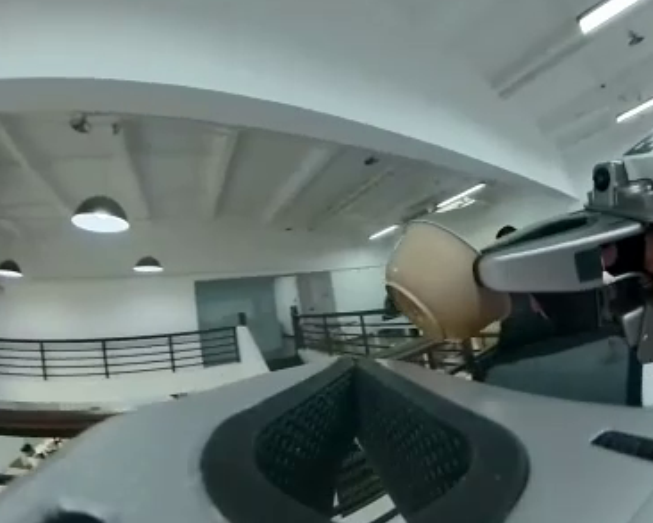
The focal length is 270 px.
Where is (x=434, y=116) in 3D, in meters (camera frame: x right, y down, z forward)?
(0.813, -1.094, 1.787)

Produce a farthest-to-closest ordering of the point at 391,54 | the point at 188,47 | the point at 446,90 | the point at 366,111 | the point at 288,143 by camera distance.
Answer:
the point at 288,143
the point at 446,90
the point at 391,54
the point at 366,111
the point at 188,47

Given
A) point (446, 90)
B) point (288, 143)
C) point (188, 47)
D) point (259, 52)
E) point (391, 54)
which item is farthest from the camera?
point (288, 143)

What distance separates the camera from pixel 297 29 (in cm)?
128.2

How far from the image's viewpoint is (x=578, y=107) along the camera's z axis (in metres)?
3.156

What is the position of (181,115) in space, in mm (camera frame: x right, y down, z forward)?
(-690, -657, 1088)

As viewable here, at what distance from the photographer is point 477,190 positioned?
17.976ft

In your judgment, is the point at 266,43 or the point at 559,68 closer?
the point at 266,43

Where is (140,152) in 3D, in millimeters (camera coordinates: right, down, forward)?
(-2907, -1586, 3598)

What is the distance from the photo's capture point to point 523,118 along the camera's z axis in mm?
3192

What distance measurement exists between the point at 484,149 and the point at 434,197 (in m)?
4.588

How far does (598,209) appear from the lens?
0.144 meters

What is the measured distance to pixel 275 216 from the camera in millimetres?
7101

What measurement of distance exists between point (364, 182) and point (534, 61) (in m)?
3.972

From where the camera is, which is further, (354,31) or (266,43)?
(354,31)

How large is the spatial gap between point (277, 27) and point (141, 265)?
5233 mm

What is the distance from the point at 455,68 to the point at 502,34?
2.592 ft

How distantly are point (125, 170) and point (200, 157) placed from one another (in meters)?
1.304

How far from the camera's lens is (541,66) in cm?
235.5

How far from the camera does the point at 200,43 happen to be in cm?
99.0

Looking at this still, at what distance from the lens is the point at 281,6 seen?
1252 mm

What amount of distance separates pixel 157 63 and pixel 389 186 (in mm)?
5574

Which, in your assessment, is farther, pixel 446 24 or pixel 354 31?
pixel 446 24
